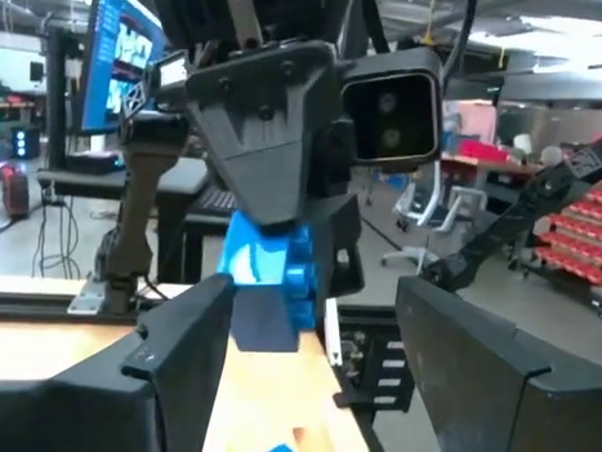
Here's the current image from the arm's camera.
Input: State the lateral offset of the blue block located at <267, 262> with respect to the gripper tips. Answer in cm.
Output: Roughly 1.4cm to the left.
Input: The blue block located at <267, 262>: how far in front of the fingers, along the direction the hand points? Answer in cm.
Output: Still 1.2cm.
